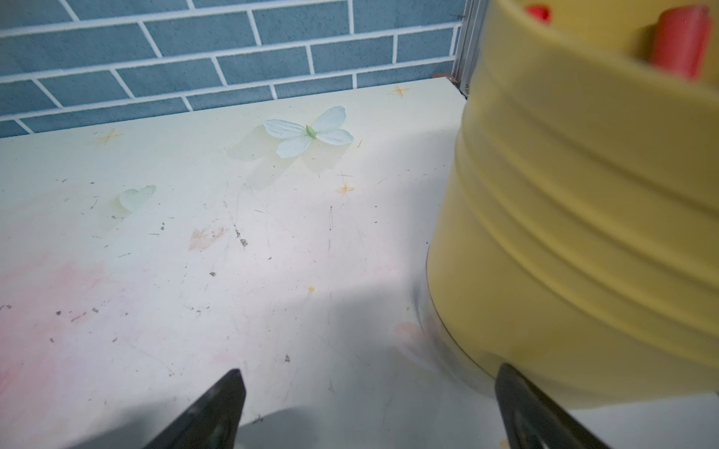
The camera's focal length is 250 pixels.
Operator: The yellow cup at (585,180): does the gripper go up or down in its camera picture to point straight at it?
Robot: The answer is up.
Operator: Is the yellow cup at (585,180) located at the right of the gripper, in this picture? Yes or no?
Robot: yes
Operator: depth from camera for the yellow cup at (585,180)
Robot: Looks like 4.9 centimetres.
